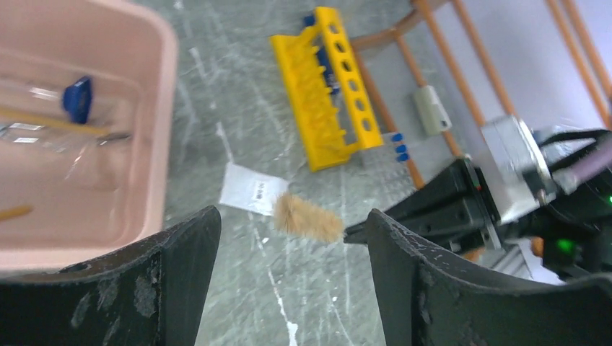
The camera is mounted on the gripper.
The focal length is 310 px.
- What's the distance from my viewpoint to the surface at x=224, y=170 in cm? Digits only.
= 42.1
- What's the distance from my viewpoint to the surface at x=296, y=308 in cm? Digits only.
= 43.0
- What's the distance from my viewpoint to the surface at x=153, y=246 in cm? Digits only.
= 9.1
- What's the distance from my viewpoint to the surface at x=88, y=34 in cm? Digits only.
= 27.6
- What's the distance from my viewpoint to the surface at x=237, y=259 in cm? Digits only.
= 40.3
